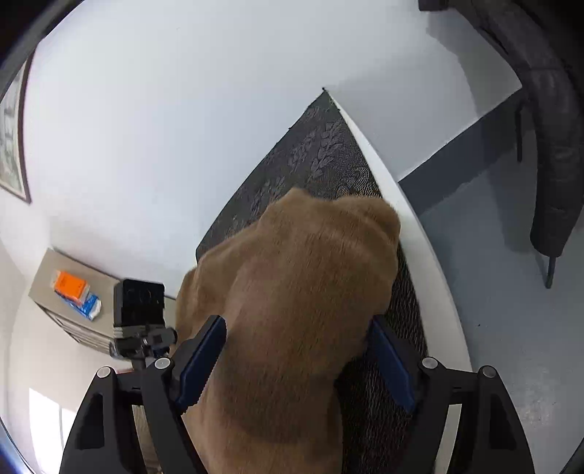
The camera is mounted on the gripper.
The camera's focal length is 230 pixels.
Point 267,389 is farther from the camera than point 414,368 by 24 mm.
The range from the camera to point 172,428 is 38 mm.
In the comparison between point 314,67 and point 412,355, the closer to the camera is point 412,355.
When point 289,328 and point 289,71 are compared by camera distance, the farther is point 289,71.
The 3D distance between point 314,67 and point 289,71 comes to 65 mm.
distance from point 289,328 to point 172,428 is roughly 67 mm
